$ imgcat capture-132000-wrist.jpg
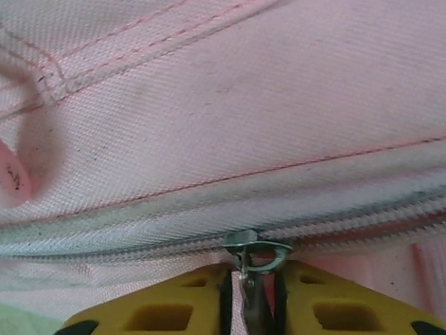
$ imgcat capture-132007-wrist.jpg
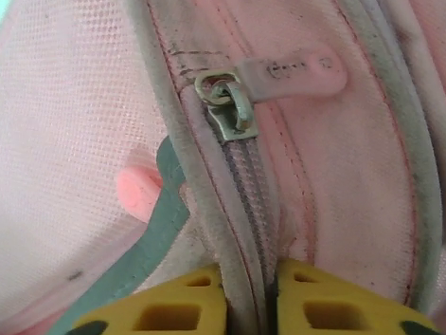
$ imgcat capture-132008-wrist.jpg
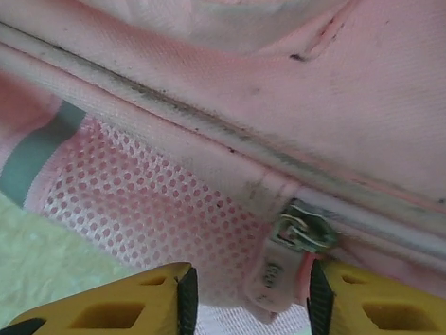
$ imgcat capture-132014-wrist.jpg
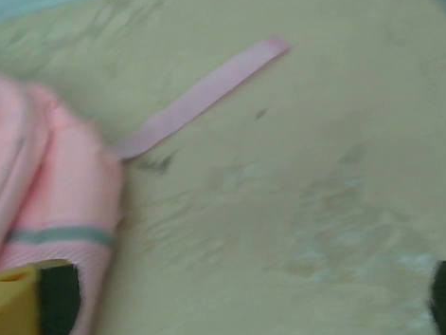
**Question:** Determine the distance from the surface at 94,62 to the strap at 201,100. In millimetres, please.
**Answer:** about 137 mm

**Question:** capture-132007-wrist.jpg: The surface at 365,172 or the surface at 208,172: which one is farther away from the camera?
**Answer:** the surface at 365,172

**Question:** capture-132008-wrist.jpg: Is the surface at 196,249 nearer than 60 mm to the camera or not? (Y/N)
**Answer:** N

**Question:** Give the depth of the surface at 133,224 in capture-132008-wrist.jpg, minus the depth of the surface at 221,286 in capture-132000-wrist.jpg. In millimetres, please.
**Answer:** 33 mm

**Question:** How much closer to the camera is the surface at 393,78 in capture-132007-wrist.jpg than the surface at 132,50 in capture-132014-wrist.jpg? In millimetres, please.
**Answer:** 305 mm

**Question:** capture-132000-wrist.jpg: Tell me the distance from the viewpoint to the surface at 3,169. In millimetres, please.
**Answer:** about 89 mm

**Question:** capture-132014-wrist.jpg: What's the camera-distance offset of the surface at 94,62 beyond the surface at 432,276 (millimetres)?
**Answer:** about 160 mm

